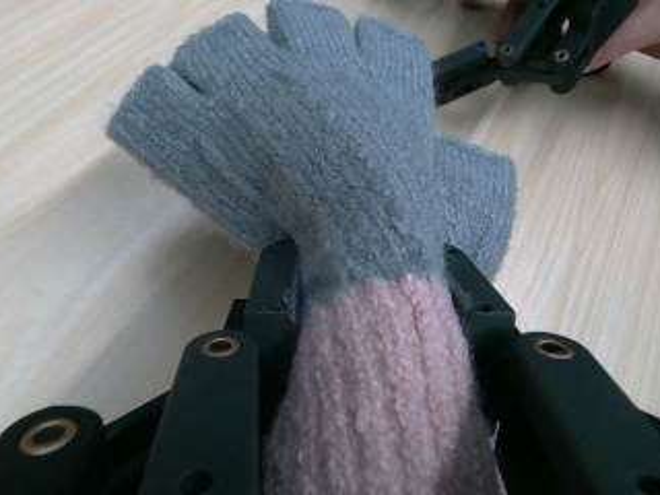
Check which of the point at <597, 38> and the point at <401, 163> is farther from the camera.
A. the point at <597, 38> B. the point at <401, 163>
A
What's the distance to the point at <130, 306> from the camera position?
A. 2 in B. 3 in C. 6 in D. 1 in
C
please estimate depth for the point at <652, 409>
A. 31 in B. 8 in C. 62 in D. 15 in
B
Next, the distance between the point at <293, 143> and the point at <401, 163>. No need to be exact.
1 in
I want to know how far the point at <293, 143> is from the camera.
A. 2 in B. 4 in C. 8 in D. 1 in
B
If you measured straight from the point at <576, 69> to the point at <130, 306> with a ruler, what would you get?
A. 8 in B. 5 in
A
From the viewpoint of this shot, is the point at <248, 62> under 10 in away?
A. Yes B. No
A
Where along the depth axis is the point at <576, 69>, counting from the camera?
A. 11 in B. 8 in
B
